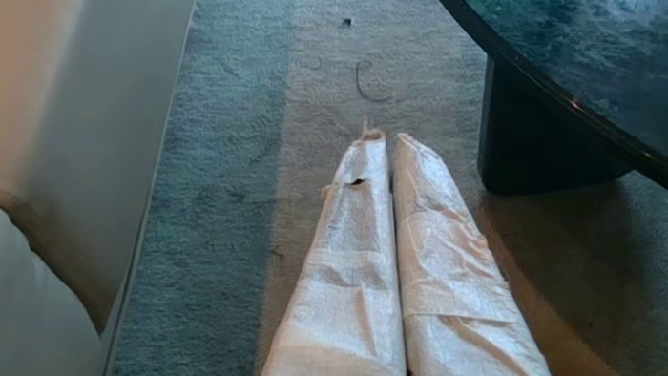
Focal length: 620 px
The image puts the surface at (582, 61) at a depth of 413 mm.
When the surface at (221, 175) and the surface at (26, 135) are compared by distance to the camera, the closer is the surface at (26, 135).
Measured from the camera, the surface at (550, 277) is 801 mm away.
The surface at (591, 169) lies at roughly 844 mm from the camera.
Of the surface at (60, 318) and the surface at (213, 365), the one farther from the camera is the surface at (213, 365).
The surface at (213, 365) lies at a distance from the surface at (221, 175) of about 280 mm.
